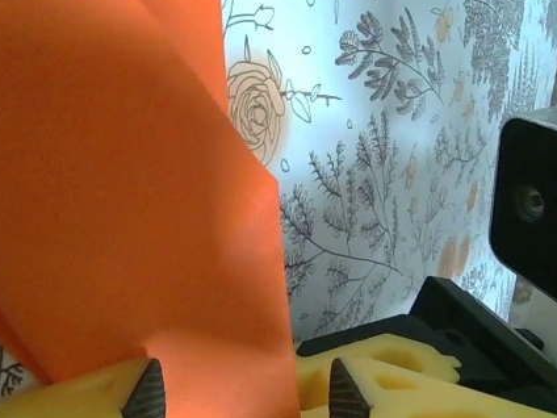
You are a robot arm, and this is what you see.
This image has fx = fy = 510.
<question>I'm checking: the flower-printed tabletop at (392, 115) further than 90 mm from the camera? Answer yes or no.</question>
<answer>yes</answer>
<question>Tell me the distance from the viewpoint to the surface at (30, 55).</question>
<answer>63 mm</answer>
<question>Depth check: which is nearer the camera, the surface at (519, 339) or the surface at (68, 275)?</question>
<answer>the surface at (68, 275)</answer>
<question>depth from camera for the surface at (259, 322)</question>
<answer>101 mm</answer>
<question>From the camera's point of view, how much farther is the surface at (503, 296) than the surface at (287, 126)?</question>
<answer>417 mm</answer>
